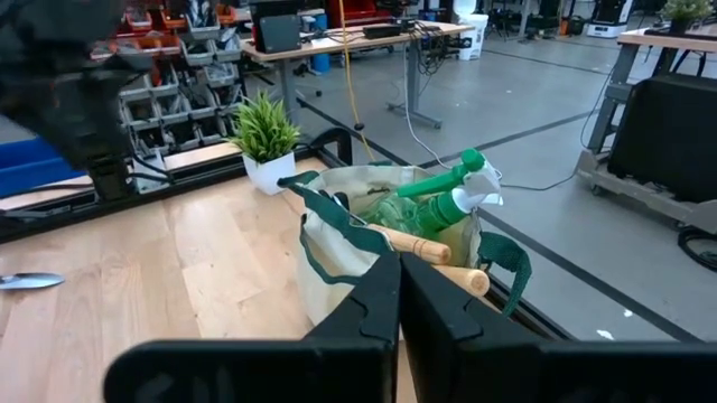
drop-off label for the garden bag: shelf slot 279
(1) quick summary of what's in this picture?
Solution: A wrist camera view of a wooden tabletop with a fabric bag holding a spray bottle and wooden-handled tools, a small potted plant behind it, and a workshop in the background.
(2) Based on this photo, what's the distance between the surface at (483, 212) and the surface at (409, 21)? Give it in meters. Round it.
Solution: about 1.7 m
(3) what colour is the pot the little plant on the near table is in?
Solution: The pot is white.
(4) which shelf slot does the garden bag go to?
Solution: Shelf slot 279
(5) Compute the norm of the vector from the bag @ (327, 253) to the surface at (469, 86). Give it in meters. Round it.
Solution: about 4.2 m
